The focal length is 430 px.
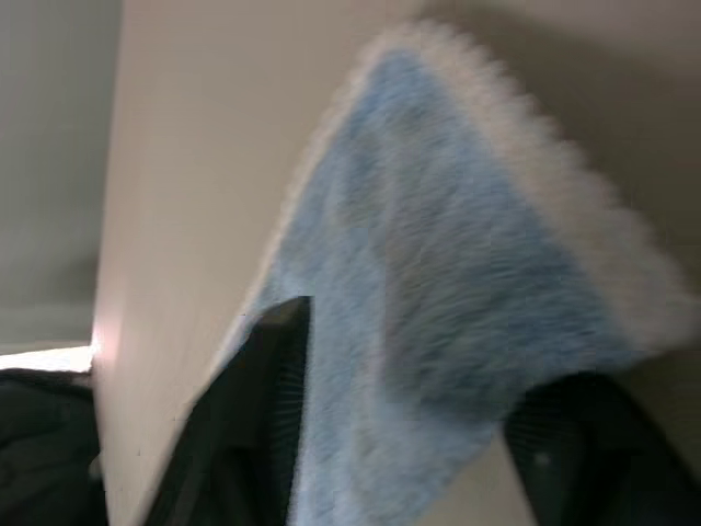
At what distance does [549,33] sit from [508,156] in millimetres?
25

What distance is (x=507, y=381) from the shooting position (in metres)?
0.069

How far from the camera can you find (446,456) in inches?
3.16

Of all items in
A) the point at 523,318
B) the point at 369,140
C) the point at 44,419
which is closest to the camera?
the point at 523,318

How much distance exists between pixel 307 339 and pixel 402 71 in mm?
60

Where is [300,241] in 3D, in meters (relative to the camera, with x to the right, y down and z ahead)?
(-0.014, -0.007, 0.139)

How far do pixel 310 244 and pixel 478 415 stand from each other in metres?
0.077

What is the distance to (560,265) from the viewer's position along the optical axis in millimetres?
64

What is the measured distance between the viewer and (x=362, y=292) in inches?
4.39

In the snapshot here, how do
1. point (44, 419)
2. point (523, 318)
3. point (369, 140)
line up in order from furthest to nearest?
point (44, 419)
point (369, 140)
point (523, 318)

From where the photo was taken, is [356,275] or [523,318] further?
[356,275]

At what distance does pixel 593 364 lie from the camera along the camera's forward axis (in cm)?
6.4

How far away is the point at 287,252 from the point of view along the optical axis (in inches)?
5.74

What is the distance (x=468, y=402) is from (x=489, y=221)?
0.031m

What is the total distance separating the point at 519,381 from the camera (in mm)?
68

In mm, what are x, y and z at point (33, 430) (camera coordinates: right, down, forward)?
(-562, 302, 771)

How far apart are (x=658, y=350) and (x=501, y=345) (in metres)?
0.022

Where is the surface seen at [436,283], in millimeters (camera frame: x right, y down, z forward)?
(16, 4, 76)

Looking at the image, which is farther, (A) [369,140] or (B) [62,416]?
(B) [62,416]

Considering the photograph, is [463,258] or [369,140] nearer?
[463,258]

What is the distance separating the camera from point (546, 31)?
0.074 meters

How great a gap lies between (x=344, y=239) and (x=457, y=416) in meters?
0.060

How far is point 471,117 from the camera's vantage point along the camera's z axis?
75 mm
